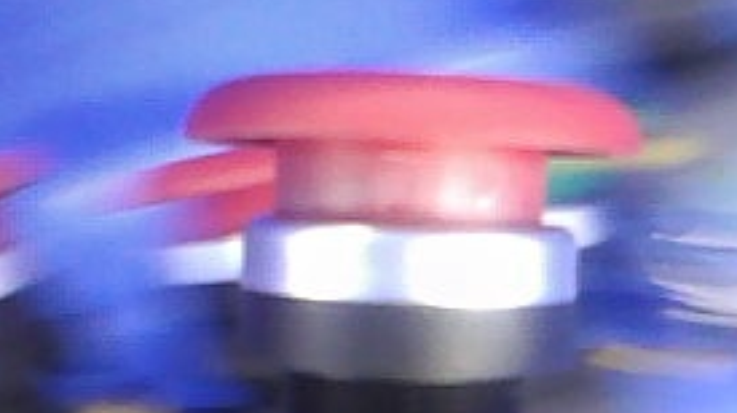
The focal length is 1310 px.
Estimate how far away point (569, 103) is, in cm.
10.0
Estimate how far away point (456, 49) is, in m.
0.23
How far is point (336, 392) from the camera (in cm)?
10.4
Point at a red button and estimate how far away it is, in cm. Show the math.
Position in the image: (376, 146)
Opposite edges: (409, 224), (416, 77)
Size in the image = sqrt((416 - 409)^2 + (224 - 77)^2) = 147 px
Real size: about 1.1 cm
Depth = focal length * real size / size in the image = 1310 * 1.1 / 147 = 9.8 cm
